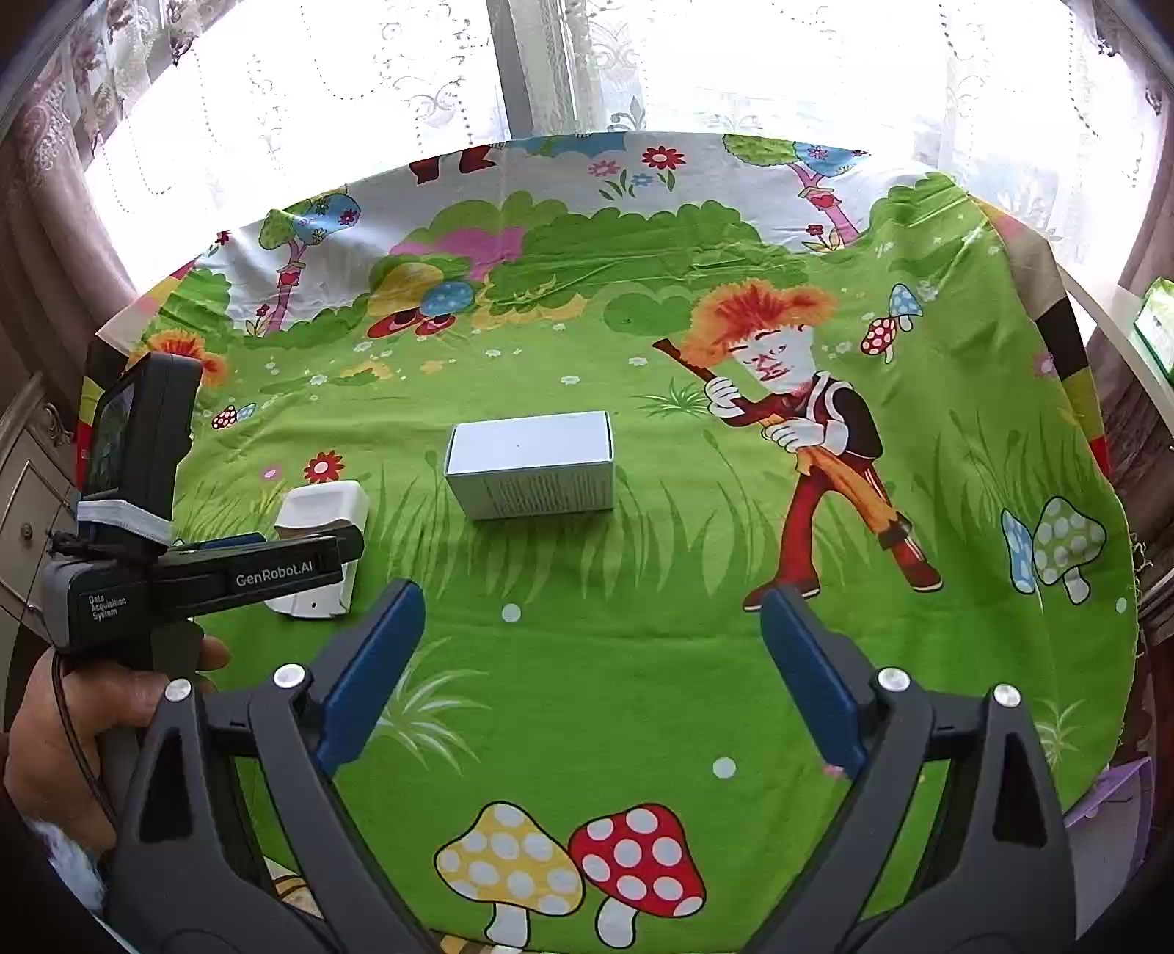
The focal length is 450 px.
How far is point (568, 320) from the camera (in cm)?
36.3
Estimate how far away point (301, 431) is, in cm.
32.1
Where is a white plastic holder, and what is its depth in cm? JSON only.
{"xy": [315, 508], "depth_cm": 23.4}
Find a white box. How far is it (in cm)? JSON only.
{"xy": [515, 465], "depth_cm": 21.6}
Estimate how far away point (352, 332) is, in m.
0.40
